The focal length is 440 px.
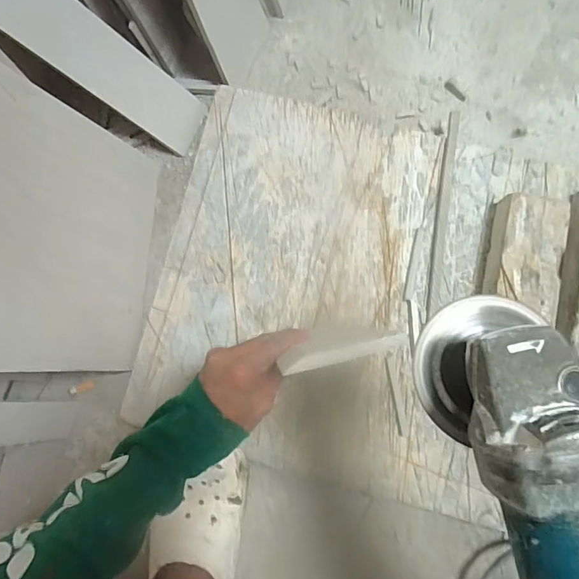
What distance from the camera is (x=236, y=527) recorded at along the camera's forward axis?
0.54m

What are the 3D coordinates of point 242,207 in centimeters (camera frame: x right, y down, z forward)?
(-6.7, -11.5, 60.5)

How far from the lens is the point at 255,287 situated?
1.949ft

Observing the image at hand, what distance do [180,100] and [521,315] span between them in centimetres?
52.7

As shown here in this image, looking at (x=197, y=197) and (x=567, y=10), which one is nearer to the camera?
(x=197, y=197)

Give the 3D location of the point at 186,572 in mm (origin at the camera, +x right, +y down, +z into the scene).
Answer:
(-113, 305, 488)

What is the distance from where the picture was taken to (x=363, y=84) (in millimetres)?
668

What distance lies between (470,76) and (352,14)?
8.32 inches

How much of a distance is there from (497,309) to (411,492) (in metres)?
0.36

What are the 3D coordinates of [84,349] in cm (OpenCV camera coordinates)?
(-24.8, 7.1, 51.8)

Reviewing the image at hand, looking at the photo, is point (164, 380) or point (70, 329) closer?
point (70, 329)

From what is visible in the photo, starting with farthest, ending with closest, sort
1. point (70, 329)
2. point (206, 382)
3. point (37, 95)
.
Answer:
1. point (70, 329)
2. point (37, 95)
3. point (206, 382)

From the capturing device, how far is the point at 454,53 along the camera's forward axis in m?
0.69

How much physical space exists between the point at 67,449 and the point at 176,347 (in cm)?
19.6

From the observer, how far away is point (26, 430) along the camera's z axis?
1.706 ft

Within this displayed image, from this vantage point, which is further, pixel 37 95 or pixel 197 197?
pixel 197 197

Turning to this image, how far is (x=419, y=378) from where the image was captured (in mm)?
306

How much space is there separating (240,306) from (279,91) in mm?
343

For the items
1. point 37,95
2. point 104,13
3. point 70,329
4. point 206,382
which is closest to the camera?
point 206,382

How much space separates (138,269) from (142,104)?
0.761 feet

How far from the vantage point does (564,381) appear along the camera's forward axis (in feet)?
0.81

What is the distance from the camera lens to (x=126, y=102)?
57.8cm

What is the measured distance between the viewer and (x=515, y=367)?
9.89 inches
